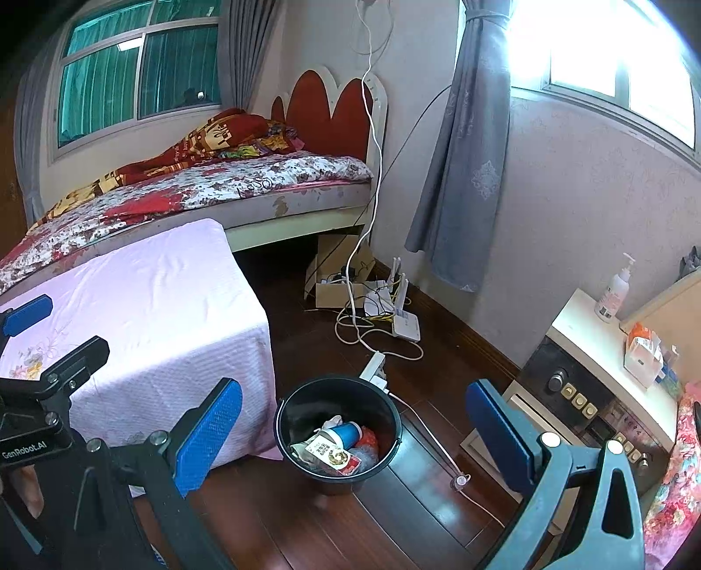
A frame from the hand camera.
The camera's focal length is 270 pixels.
The camera sees point 254,156 at a depth of 134.9 cm.
The camera depth at point 371,425 is 59.0 cm.
Point 188,110 has a depth from the camera of 144.2 cm.
